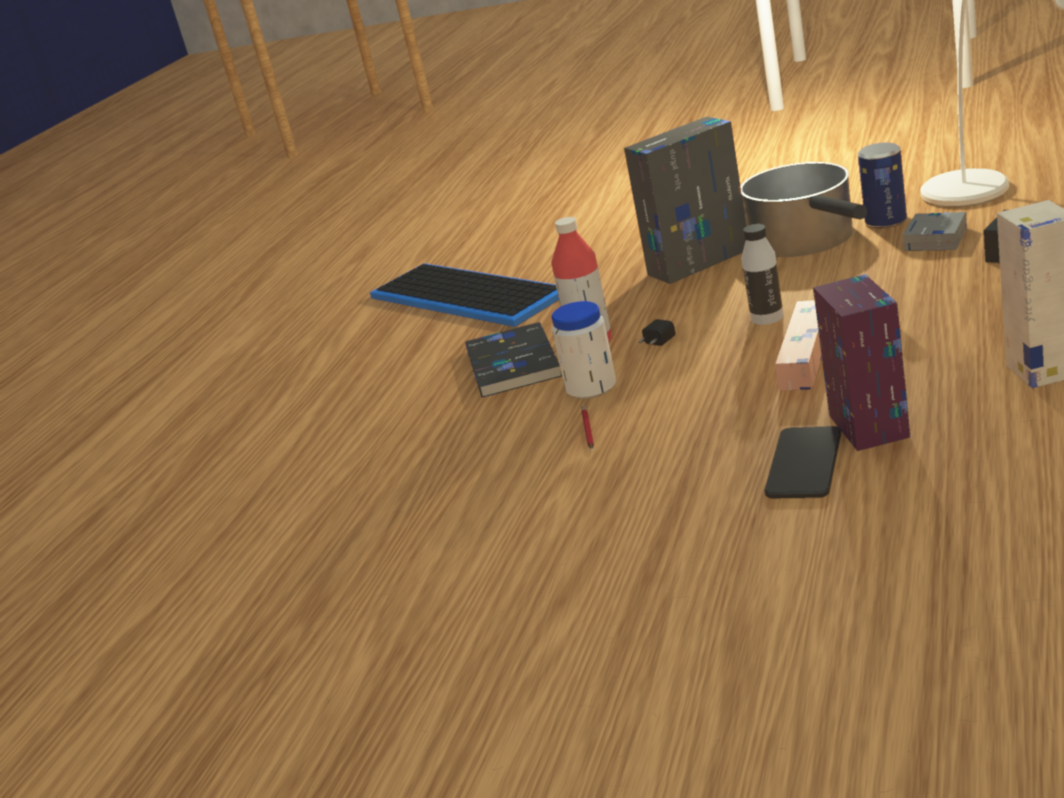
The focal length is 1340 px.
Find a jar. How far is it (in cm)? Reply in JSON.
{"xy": [582, 349], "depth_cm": 177.2}
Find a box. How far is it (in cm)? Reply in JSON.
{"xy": [687, 199], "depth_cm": 207.2}
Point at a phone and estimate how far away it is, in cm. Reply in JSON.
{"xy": [803, 463], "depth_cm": 153.2}
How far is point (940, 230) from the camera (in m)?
1.999
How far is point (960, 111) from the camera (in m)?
2.118
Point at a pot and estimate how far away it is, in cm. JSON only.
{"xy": [804, 215], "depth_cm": 206.1}
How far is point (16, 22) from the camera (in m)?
4.241
